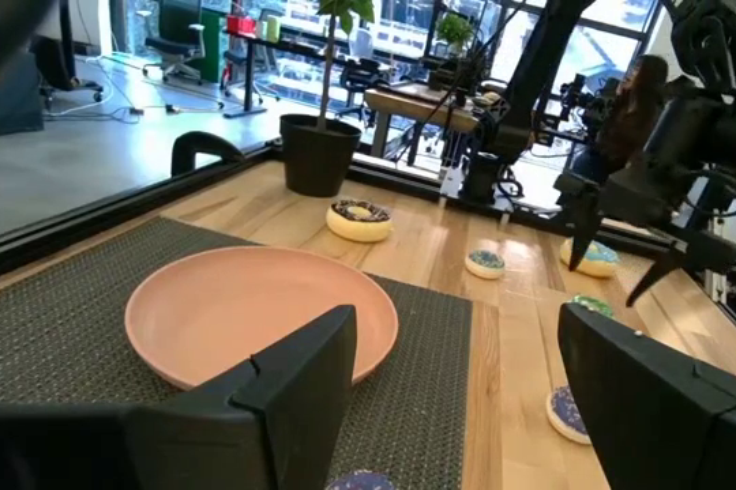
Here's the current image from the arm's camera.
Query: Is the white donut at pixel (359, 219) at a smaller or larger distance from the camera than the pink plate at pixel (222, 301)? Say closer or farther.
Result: farther
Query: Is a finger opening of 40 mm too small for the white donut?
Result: yes
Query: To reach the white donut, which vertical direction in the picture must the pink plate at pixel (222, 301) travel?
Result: up
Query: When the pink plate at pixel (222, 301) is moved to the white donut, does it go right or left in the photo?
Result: right
